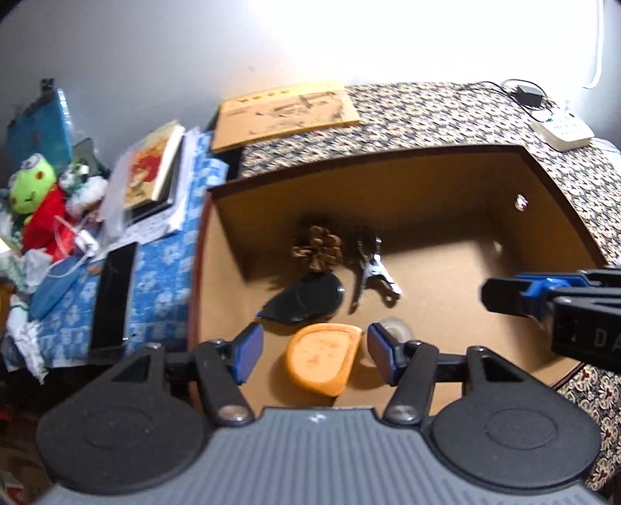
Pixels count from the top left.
1. quick q: point (97,191) farther from cam than point (338,220)? Return a boolean.
true
2. quick q: point (172,213) farther from cam than point (126,152)? Return a boolean.
false
3. quick q: point (321,143) farther from cam than point (332,258)? Return a boolean.
true
